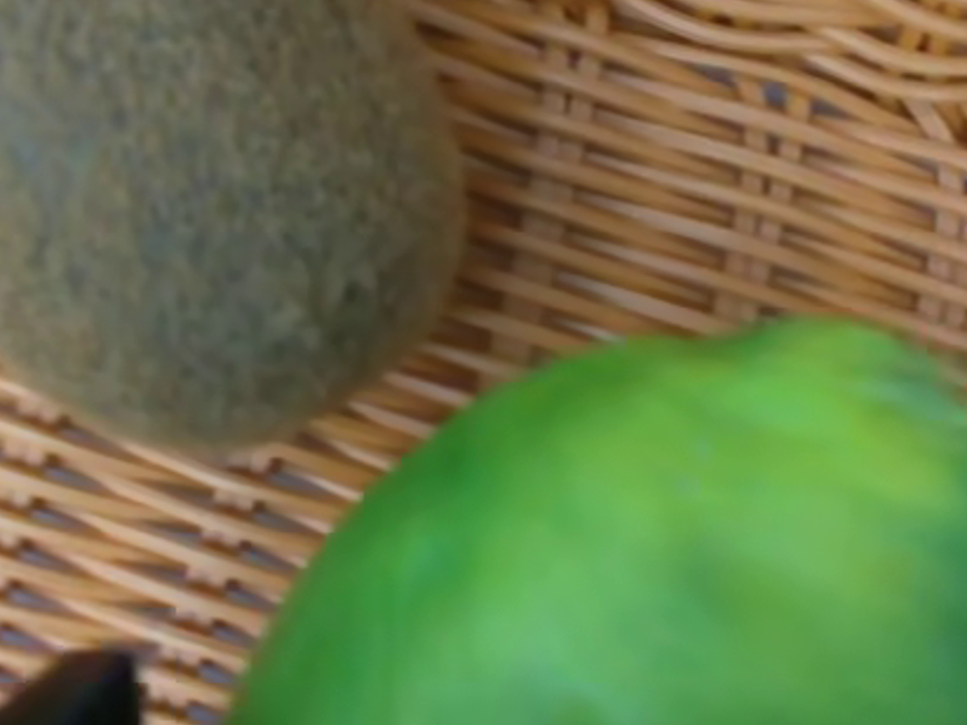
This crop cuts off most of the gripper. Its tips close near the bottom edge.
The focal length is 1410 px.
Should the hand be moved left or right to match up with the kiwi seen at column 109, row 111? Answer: From what I can see, left.
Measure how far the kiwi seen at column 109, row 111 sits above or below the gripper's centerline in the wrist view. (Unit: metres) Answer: A correction of 0.045 meters up.
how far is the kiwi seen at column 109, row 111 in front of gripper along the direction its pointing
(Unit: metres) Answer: 0.029 meters forward.
